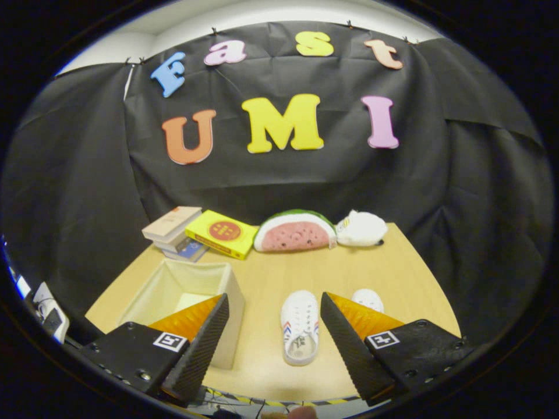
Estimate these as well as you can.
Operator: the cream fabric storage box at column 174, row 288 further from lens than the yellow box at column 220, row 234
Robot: no
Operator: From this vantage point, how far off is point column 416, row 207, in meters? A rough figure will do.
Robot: around 0.80 meters
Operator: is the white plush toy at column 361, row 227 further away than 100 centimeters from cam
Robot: no
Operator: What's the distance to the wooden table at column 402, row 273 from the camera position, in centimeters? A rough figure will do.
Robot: around 44 centimeters
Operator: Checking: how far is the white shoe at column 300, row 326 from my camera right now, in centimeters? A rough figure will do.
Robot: around 28 centimeters
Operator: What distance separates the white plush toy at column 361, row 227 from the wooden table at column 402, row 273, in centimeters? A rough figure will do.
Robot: around 23 centimeters
